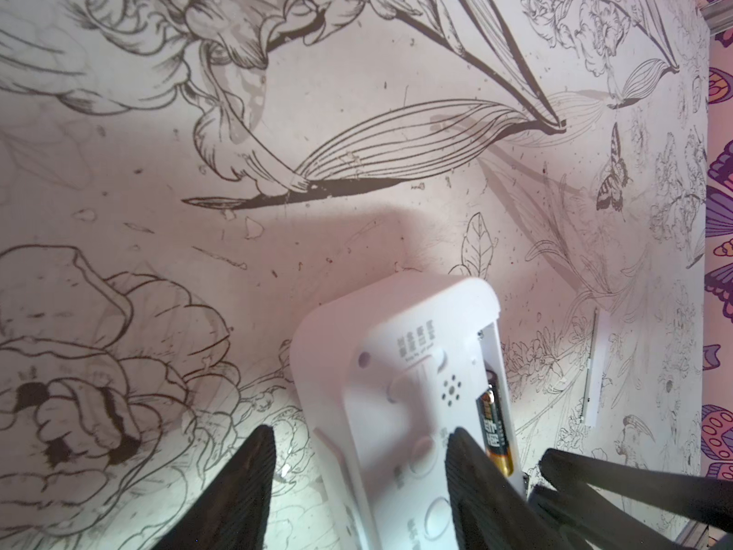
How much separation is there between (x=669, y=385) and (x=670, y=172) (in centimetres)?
25.5

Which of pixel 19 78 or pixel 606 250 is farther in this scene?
pixel 606 250

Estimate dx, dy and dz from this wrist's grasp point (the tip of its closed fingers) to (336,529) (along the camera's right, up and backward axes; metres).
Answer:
(-0.012, -0.055, -0.040)

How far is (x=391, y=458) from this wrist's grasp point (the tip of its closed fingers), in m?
0.009

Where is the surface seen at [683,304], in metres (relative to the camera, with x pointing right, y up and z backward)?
(0.438, -0.038, -0.432)

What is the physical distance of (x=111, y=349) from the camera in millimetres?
94

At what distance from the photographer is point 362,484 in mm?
89

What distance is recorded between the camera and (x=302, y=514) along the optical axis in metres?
0.129

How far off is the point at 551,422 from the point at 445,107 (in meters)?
0.228

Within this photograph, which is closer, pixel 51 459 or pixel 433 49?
pixel 51 459

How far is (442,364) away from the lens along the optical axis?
0.348ft

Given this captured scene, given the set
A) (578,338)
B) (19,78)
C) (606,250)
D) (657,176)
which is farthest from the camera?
(657,176)

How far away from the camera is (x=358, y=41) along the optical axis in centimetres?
14.0

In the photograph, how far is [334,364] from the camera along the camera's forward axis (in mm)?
87

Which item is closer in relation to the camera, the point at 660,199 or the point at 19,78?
the point at 19,78

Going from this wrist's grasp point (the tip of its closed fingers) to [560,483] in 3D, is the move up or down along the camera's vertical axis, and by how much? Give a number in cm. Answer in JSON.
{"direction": "down", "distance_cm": 4.0}

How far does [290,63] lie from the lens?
12.2cm

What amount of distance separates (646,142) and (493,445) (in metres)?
0.394

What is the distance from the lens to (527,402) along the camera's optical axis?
22.1 cm

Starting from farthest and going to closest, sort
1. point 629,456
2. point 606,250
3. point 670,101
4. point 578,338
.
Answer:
1. point 670,101
2. point 629,456
3. point 606,250
4. point 578,338

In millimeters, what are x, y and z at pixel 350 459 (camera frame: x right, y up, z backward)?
(-5, -51, -91)

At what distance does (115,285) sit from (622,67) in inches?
17.33

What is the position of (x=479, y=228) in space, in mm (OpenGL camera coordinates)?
(68, 26, -189)

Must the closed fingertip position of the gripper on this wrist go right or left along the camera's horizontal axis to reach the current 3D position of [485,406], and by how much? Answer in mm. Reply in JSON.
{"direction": "right", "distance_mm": 49}

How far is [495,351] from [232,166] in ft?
0.402

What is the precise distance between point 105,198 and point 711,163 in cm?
79.4

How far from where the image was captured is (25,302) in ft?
0.274
